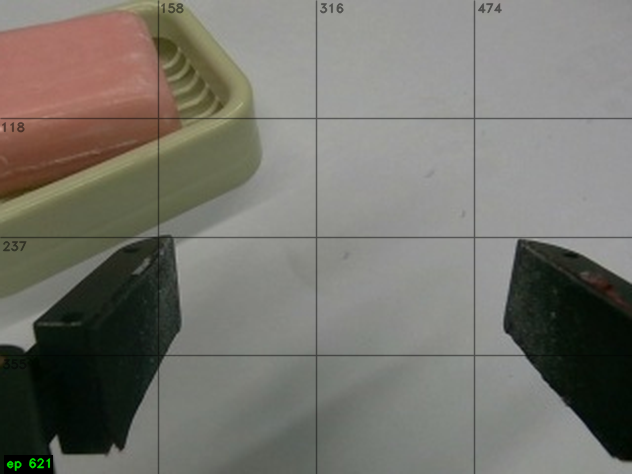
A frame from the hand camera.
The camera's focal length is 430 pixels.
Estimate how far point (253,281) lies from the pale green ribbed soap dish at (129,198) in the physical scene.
5.1 cm
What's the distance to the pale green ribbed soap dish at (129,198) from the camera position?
14.2 cm
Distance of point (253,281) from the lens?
15.0 cm
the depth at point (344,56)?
21.5 cm
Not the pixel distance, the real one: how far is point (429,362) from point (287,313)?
4.9 cm
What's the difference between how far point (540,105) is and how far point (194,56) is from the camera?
3.7 cm
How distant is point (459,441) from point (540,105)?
15.9 cm
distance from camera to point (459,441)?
12.9 cm
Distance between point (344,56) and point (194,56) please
8.0 cm
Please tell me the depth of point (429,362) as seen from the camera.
14.1 cm
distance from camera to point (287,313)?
14.5 cm
